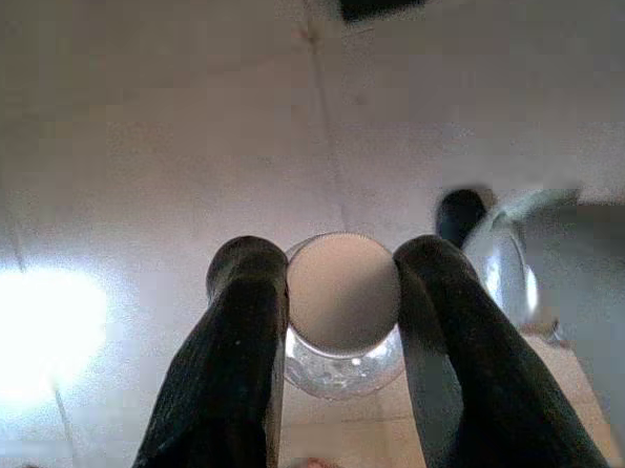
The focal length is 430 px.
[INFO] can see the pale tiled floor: yes
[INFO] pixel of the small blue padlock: not in this picture
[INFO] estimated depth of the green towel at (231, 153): no green towel visible
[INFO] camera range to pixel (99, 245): 67.7 centimetres
